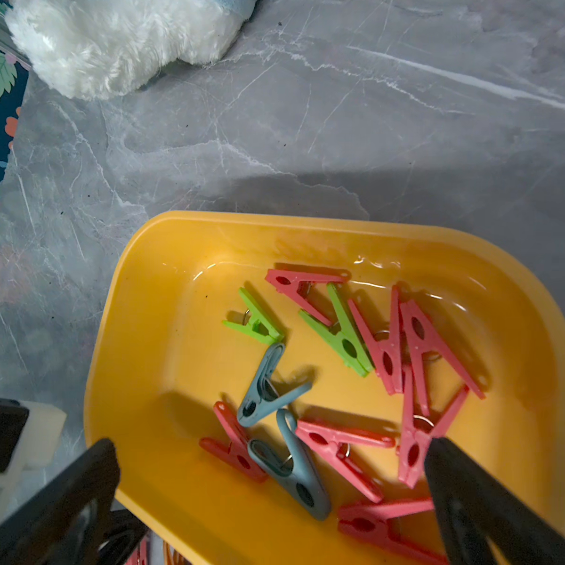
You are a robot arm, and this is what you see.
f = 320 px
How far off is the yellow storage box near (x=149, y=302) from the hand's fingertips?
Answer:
6.8 in
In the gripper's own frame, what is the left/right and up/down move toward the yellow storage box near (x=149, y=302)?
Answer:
3.5 in left, 1.5 in down
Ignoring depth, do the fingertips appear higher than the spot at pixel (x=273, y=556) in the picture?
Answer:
yes
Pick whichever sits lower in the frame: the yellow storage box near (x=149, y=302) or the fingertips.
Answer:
the fingertips
